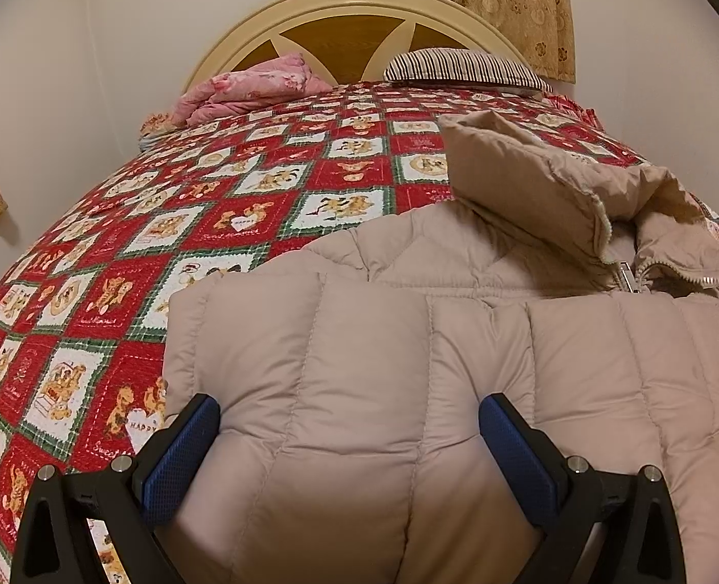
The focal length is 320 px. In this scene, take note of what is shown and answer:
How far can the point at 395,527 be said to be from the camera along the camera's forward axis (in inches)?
2.89

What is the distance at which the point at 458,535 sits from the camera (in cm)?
6.8

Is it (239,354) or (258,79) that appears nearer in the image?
(239,354)

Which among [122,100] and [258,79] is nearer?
[258,79]

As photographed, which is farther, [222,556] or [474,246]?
[474,246]

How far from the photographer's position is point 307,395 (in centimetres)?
9.7

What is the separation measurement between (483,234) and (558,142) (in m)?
0.45

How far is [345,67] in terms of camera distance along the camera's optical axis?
1.15 metres

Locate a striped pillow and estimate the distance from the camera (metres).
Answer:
(461, 63), 0.860 metres

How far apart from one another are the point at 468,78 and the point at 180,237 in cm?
108.8

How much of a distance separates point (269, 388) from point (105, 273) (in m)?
0.27

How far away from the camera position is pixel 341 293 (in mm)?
126

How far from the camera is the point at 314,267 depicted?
167 mm

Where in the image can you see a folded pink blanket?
(252, 86)

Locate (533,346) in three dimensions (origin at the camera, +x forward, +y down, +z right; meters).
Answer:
(0.117, 0.022, 0.073)

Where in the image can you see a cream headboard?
(344, 4)

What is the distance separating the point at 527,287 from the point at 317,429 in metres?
0.13

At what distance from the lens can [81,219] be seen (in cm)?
41.2

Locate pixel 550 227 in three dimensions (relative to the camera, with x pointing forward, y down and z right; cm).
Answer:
(15.2, -3.7, 10.8)

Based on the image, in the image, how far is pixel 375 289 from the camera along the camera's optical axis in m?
0.13
